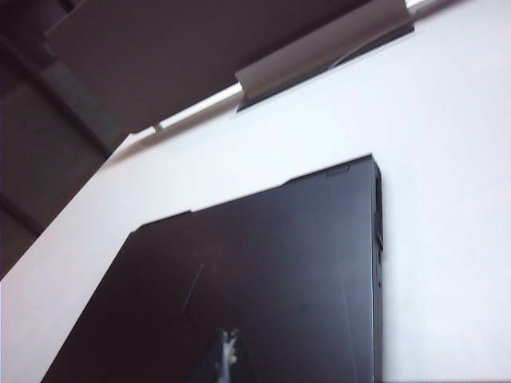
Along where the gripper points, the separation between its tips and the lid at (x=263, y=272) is 18 cm.
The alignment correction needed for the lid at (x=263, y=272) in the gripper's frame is 1 cm to the right and 15 cm down.
